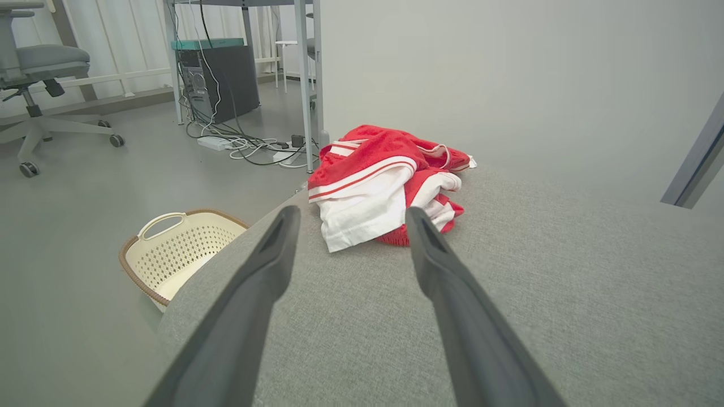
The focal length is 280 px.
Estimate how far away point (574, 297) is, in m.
0.236
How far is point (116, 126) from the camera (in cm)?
197.7
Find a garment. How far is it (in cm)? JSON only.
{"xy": [380, 174], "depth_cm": 31.1}
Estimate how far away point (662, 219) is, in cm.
33.7
